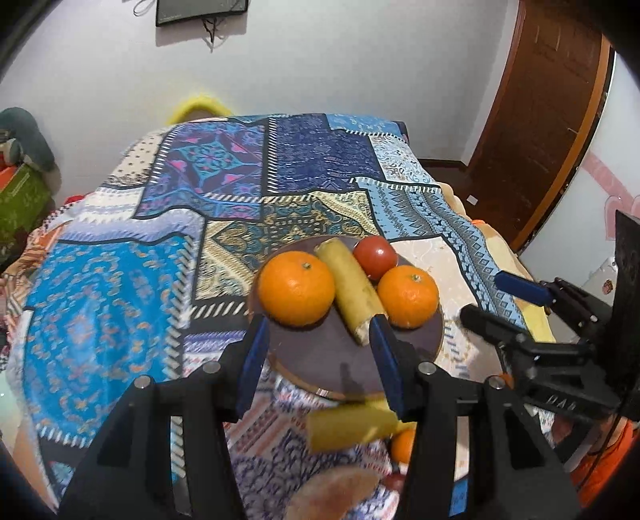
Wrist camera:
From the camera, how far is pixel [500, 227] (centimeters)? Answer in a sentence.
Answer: The camera is separated from pixel [500, 227] by 148.4 centimeters.
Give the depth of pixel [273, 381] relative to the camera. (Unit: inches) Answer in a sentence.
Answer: Along the camera's viewing axis, pixel [273, 381] is 7.3 inches out.
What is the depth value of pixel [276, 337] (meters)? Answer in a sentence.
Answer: The camera sees pixel [276, 337] at a depth of 0.203 meters.
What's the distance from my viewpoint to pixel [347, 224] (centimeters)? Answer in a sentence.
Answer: The camera sees pixel [347, 224] at a depth of 33.4 centimeters.
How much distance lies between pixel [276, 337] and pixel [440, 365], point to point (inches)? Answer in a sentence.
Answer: The direct distance between pixel [276, 337] and pixel [440, 365] works out to 6.5 inches.
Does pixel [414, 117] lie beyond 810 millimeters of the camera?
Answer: yes
